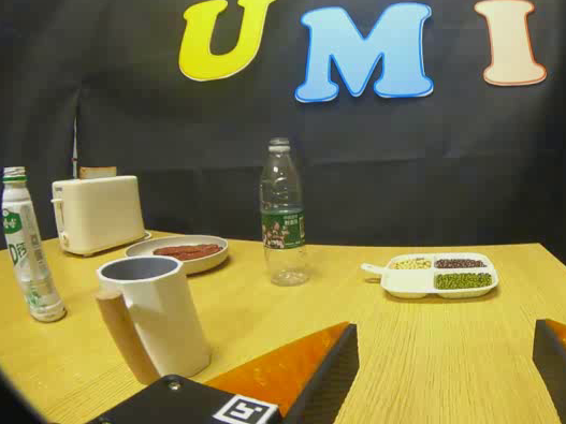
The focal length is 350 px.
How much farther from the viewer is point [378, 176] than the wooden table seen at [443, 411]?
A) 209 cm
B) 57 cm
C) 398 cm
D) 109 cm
B
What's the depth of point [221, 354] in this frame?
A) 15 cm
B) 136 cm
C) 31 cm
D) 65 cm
C
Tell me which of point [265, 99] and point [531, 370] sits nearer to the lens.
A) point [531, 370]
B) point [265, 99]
A
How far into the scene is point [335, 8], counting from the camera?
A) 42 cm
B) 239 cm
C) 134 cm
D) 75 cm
D
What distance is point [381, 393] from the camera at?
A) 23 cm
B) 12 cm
A
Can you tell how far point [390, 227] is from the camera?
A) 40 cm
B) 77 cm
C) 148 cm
B
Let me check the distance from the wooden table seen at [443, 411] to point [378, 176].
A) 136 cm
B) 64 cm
B
